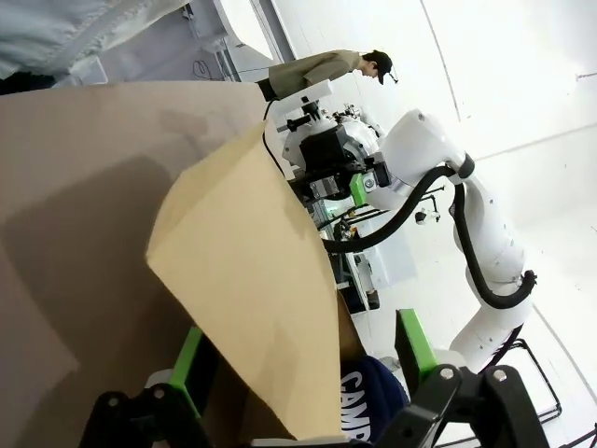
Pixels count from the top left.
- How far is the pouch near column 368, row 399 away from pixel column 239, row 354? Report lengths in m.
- I get 0.270 m.
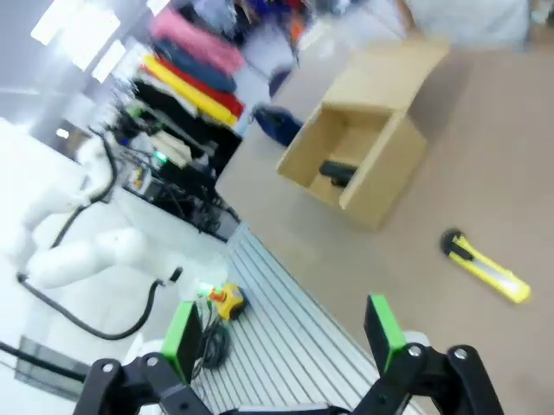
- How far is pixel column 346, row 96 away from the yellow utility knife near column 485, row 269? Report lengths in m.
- I get 0.406 m.
